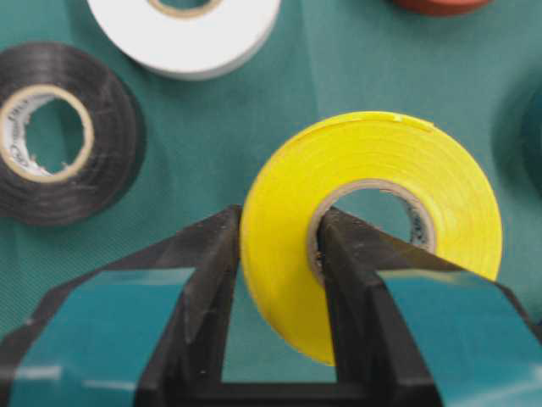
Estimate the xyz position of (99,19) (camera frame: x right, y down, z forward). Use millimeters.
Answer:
(-62, -68, 203)

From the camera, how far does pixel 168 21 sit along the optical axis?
204 millimetres

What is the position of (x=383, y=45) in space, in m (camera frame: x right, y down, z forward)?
(0.050, -0.065, 0.226)

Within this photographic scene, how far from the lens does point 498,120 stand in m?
0.229

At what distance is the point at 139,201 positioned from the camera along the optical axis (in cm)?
22.6

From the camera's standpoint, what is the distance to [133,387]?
0.070 meters

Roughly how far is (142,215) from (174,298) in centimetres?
14.7

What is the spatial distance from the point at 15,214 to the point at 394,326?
0.173 meters

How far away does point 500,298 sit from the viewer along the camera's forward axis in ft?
0.266

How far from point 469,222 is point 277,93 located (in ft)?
0.373

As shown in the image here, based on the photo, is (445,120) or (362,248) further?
(445,120)

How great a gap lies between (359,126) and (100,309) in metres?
0.079

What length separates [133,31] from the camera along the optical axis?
0.669ft

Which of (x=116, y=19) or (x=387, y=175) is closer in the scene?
(x=387, y=175)

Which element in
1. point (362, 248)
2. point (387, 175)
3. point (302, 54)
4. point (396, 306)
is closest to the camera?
point (396, 306)

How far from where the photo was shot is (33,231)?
0.225m

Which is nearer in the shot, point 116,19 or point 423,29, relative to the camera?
point 116,19

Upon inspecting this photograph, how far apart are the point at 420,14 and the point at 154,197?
0.444 feet

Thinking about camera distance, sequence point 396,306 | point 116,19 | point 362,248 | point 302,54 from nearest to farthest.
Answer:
1. point 396,306
2. point 362,248
3. point 116,19
4. point 302,54

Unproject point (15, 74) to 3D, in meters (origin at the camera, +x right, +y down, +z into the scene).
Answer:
(-0.094, -0.048, 0.204)

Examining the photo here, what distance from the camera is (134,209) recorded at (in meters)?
0.226

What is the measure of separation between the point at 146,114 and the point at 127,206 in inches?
1.55

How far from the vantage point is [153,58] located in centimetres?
20.5
